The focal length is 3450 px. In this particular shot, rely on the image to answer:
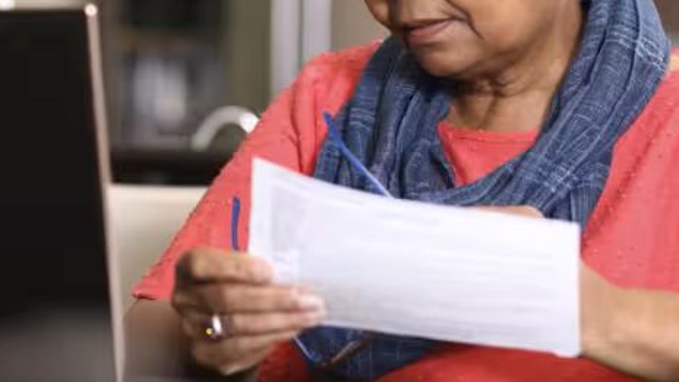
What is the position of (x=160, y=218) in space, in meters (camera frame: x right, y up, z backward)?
(-0.19, -0.03, -3.56)

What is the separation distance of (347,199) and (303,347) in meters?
0.70

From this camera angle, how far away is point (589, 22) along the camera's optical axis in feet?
10.1

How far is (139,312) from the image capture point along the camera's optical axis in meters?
2.88

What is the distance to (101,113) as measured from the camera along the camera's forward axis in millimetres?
1999

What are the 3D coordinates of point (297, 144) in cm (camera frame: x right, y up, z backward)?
(-4, 4, -326)

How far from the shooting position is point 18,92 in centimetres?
202

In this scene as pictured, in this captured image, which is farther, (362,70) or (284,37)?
(284,37)

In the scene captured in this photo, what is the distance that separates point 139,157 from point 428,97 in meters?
0.72

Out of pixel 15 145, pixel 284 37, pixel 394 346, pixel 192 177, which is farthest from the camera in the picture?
pixel 284 37

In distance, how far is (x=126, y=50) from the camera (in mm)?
8450

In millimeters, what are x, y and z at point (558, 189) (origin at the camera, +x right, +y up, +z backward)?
(183, 1, -2887)

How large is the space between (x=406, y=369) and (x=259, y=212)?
2.16ft

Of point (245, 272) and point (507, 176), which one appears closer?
point (245, 272)

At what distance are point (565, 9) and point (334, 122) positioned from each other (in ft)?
0.83

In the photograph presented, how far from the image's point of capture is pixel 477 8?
2.95 meters

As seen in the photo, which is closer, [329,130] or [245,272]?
[245,272]

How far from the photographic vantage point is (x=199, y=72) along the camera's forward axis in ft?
27.3

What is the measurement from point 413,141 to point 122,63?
5.34 metres

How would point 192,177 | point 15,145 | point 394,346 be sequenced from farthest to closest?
point 192,177
point 394,346
point 15,145

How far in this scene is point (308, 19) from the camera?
8.13m

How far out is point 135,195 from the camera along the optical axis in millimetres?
3585

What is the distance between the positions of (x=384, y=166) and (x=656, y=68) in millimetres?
263
